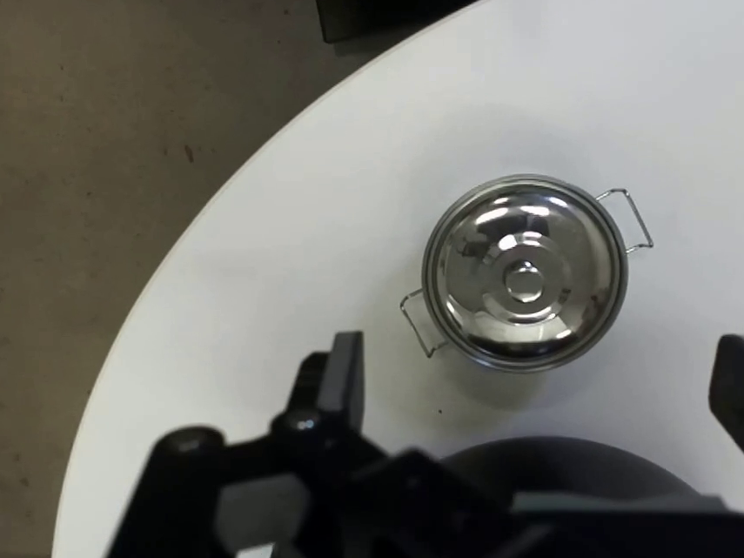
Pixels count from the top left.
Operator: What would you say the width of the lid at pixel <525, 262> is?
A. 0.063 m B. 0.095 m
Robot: B.
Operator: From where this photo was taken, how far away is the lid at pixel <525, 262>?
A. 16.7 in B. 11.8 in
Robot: B.
